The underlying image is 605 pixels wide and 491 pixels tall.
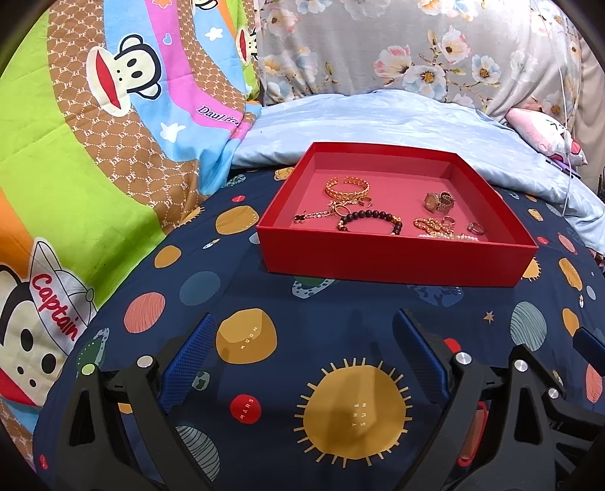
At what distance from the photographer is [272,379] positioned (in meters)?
0.128

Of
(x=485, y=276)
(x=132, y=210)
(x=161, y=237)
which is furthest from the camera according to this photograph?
(x=161, y=237)

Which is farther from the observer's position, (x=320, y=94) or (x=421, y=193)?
(x=320, y=94)

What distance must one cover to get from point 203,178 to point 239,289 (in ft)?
0.807

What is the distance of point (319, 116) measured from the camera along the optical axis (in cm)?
59.3

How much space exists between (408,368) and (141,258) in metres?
0.296

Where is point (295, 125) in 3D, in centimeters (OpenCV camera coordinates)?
(-1.6, -28.0, 49.0)

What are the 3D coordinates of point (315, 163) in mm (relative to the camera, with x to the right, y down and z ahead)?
(20, -133, 360)

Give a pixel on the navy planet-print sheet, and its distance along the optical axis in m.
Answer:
(340,309), 0.166 m

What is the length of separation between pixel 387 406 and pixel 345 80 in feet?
3.883

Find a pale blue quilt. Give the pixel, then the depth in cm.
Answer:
(378, 121), 53.8 cm

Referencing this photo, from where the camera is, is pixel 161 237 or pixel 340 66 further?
pixel 340 66

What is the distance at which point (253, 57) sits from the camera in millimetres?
718

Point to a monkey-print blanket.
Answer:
(113, 113)

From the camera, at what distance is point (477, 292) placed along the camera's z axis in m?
0.156

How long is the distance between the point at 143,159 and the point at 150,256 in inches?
6.51

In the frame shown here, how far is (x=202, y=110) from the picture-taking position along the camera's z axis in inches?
17.77

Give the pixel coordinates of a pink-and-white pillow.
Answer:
[545, 139]

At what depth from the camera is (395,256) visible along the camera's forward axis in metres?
0.159

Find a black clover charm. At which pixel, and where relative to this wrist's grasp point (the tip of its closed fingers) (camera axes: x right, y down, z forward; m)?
[299,218], offset (-0.003, -0.065, 0.127)

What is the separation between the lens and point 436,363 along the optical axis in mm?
66

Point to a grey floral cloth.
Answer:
(397,45)

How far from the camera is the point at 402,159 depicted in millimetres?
328
